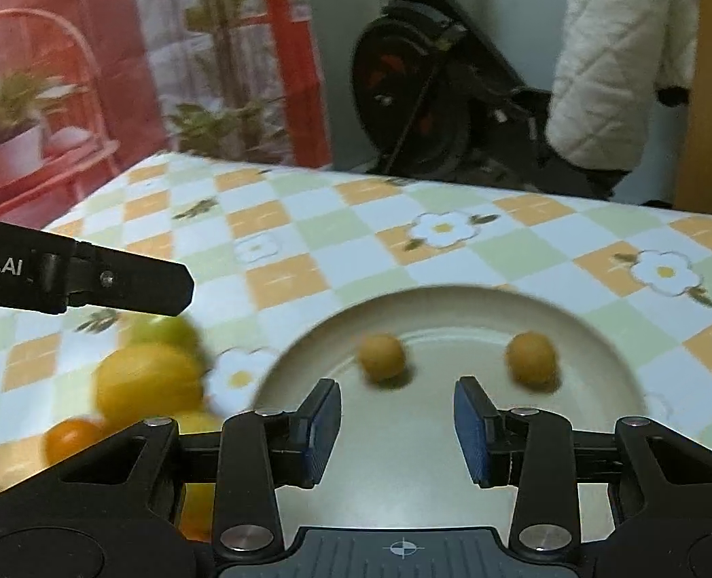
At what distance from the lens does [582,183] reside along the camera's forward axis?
3.178 ft

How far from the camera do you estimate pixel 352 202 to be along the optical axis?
18.19 inches

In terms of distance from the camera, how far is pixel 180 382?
0.25 m

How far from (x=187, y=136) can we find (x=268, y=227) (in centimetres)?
68.7

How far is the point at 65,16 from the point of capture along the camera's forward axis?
73.4 centimetres

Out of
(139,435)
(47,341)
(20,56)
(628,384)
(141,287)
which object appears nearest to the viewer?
(139,435)

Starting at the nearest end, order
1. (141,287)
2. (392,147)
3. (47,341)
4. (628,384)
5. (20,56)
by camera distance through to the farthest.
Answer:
1. (141,287)
2. (628,384)
3. (47,341)
4. (20,56)
5. (392,147)

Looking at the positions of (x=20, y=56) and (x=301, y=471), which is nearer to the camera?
(x=301, y=471)

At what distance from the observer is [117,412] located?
238 mm

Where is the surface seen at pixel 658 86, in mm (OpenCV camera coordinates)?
(444, -300, 611)

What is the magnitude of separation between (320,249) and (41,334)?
0.818 ft

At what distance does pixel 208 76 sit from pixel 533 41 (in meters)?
0.83

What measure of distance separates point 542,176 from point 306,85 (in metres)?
0.58

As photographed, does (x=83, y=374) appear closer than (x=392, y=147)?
Yes

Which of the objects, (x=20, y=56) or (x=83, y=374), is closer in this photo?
(x=83, y=374)

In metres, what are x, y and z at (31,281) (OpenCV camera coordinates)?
(-0.080, -0.001, 0.107)

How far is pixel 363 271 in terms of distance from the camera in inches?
14.73

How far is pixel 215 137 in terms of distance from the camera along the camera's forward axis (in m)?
1.04

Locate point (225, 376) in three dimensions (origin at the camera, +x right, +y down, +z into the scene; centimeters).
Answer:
(-8.2, 5.5, 30.7)

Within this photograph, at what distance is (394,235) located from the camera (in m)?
0.41

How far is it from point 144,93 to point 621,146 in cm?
88.2

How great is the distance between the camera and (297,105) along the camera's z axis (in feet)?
3.67

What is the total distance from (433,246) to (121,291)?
10.71 inches
